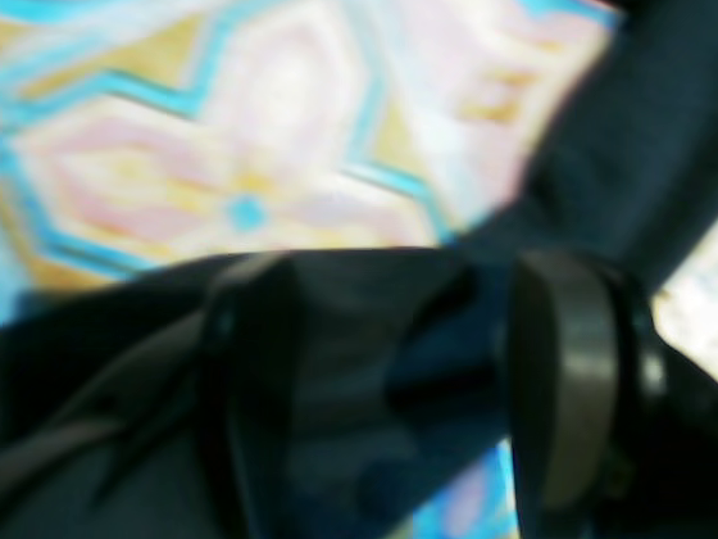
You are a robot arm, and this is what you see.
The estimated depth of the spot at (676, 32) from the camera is 153 millimetres.
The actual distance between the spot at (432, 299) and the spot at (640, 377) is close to 54 millimetres.
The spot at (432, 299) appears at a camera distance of 130 millimetres.
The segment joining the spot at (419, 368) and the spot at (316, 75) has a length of 63 millimetres.
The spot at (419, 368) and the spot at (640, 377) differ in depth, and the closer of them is the spot at (640, 377).
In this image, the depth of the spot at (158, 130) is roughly 142 millimetres.
